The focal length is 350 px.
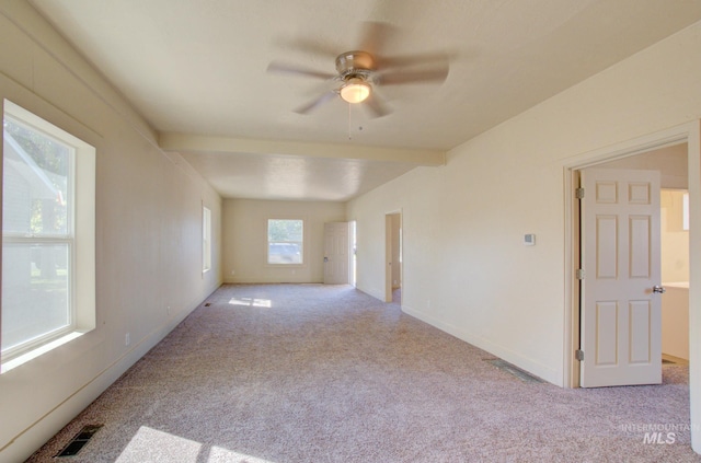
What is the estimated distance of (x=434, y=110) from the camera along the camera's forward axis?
3342 mm

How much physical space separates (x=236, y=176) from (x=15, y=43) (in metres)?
4.82

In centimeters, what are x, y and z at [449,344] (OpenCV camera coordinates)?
(120, 136, 426)

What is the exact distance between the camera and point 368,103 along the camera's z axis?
2.53 meters

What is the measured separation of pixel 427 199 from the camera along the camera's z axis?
5.44 meters

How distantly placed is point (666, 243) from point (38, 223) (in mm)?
6258

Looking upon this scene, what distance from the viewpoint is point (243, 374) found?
3242mm

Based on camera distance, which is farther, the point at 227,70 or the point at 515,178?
the point at 515,178

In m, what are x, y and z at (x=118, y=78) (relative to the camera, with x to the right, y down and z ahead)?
(-1.80, -1.19, 2.74)

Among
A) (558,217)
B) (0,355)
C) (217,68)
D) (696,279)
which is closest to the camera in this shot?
(0,355)

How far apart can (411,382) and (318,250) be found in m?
7.57

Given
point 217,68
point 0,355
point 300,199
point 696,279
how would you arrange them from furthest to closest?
point 300,199 > point 217,68 > point 696,279 > point 0,355

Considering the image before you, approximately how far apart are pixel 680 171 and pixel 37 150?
5490 mm

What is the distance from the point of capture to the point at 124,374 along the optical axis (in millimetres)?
3152

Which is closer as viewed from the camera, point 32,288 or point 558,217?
point 32,288

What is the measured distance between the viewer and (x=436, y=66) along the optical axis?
2105 millimetres

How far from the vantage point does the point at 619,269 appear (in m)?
3.04

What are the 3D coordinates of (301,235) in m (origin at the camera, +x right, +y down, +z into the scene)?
(-1.44, 0.13, 10.40)

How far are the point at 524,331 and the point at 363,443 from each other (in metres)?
2.09

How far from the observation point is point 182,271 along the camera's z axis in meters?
5.27

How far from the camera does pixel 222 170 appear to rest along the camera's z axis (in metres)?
6.06

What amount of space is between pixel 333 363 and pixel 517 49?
3.09 meters

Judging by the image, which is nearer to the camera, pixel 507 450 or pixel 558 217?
pixel 507 450
